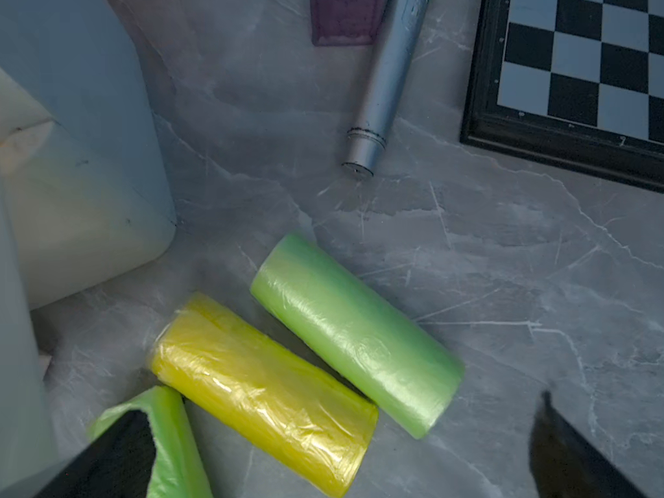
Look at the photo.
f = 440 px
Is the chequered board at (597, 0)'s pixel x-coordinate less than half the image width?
no
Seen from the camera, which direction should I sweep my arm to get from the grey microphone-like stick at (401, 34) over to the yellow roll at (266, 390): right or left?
left
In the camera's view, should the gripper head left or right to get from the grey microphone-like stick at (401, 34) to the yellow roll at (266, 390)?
left
